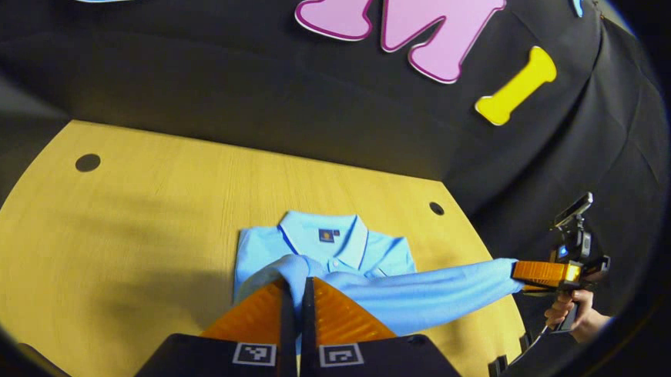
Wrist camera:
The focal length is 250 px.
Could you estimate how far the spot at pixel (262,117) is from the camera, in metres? 0.420
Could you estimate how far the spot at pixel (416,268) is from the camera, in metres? 0.466
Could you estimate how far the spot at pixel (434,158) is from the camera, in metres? 0.631
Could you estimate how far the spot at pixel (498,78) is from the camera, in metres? 0.418
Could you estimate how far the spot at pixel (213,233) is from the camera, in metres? 0.347
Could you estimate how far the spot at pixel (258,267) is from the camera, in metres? 0.330
